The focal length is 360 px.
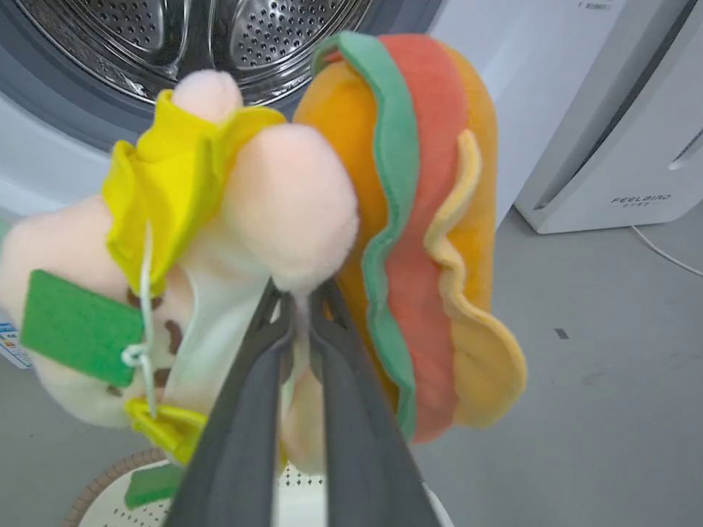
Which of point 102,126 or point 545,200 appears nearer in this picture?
point 102,126

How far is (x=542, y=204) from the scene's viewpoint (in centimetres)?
76.1

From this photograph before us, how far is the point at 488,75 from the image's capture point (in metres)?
0.30

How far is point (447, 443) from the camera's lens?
487 mm

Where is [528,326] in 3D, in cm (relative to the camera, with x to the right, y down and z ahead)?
(29.4, 10.7, 63.8)

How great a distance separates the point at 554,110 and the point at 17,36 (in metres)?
0.43

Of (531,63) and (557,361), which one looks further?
(557,361)

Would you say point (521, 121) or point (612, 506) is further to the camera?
point (612, 506)

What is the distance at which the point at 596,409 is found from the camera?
553 mm

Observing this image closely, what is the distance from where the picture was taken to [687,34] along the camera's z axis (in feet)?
1.59

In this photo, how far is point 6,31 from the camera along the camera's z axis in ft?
0.70

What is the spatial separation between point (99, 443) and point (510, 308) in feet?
2.16

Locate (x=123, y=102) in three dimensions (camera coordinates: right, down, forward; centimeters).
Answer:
(-21.0, -14.9, 30.2)

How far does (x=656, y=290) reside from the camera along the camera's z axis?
0.74 metres

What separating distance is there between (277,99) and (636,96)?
0.57m

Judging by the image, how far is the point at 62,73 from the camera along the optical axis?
259mm

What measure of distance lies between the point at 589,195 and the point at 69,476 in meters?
0.92

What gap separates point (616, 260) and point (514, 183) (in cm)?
54.7

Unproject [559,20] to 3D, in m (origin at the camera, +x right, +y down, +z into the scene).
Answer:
(0.150, -0.176, 0.264)

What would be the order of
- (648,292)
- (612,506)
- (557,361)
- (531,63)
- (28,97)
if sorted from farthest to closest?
(648,292), (557,361), (612,506), (531,63), (28,97)

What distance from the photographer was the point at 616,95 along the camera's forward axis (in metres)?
0.59

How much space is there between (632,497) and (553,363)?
18.7 cm

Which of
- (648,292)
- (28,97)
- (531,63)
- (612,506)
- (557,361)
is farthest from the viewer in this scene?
(648,292)
